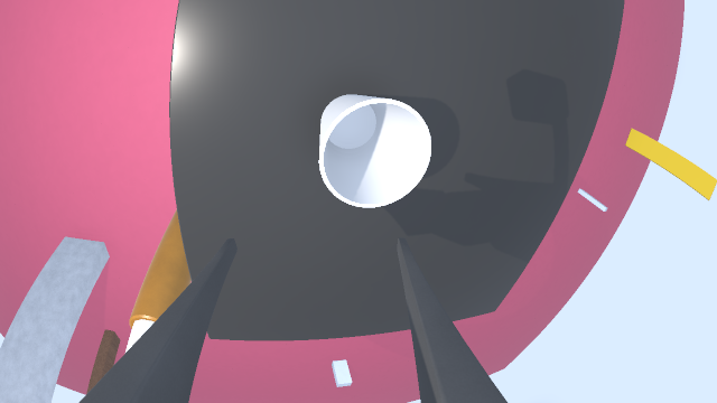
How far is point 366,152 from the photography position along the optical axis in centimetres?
26.2

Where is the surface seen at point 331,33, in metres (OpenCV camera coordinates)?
(-0.024, -0.149, 0.212)

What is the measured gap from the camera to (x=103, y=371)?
1148 mm

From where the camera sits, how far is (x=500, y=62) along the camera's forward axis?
0.261 m

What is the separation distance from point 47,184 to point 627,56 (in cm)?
425.0

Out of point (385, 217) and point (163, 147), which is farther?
point (163, 147)

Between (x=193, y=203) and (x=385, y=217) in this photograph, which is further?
(x=385, y=217)

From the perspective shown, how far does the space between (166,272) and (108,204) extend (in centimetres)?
116.2

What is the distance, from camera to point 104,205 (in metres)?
1.013

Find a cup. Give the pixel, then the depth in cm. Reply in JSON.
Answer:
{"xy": [372, 149], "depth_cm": 26.1}

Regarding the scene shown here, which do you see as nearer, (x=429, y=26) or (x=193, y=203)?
(x=429, y=26)

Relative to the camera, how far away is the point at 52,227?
933 millimetres

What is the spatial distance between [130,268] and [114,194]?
0.520 metres

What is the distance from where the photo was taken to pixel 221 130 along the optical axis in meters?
0.232

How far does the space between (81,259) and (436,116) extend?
1774 mm

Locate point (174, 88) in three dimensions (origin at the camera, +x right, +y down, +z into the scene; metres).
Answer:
(-0.168, -0.103, 0.198)

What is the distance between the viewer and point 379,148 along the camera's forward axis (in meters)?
0.255

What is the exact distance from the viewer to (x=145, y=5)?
658 mm
